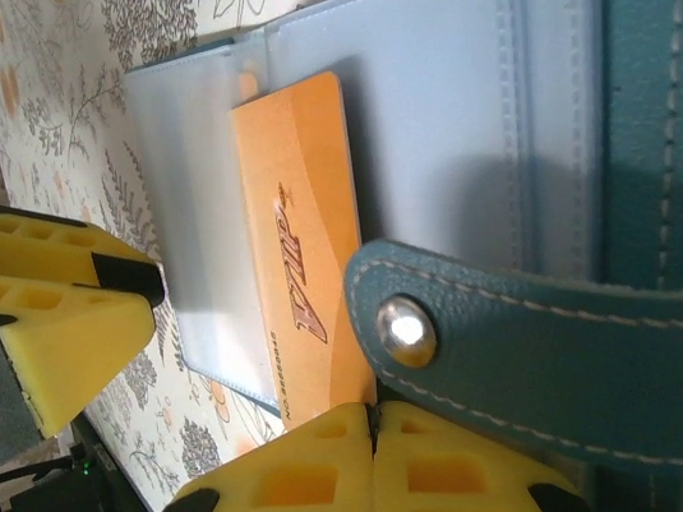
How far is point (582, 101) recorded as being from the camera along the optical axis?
0.204 feet

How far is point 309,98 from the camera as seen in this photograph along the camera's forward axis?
3.67 inches

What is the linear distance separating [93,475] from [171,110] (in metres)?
0.361

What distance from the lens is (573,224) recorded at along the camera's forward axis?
6.7 centimetres

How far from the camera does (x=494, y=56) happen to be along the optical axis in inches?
2.75

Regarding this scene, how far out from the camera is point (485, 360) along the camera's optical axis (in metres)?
0.069

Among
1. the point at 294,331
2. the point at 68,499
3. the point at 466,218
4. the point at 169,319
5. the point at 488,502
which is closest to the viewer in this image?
the point at 488,502

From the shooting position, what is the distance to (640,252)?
0.203ft

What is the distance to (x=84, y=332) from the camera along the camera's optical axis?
0.451ft

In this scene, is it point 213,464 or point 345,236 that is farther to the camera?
point 213,464

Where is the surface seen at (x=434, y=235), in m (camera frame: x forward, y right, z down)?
(0.086, 0.016, -0.004)

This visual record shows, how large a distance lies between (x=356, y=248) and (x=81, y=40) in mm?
200

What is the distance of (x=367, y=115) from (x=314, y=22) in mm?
21

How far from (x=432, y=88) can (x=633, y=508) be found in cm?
7.0

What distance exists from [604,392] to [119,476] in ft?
1.348

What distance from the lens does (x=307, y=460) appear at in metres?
0.072

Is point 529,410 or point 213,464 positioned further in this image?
point 213,464

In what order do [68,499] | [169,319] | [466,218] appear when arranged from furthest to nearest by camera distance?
[68,499] → [169,319] → [466,218]

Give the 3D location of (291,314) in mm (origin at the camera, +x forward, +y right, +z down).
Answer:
(117, -11, 14)

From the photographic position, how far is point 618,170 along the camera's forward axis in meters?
0.062

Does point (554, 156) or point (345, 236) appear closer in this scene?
point (554, 156)

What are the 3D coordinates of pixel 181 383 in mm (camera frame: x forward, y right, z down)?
(224, -70, 56)

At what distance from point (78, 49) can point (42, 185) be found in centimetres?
17.8
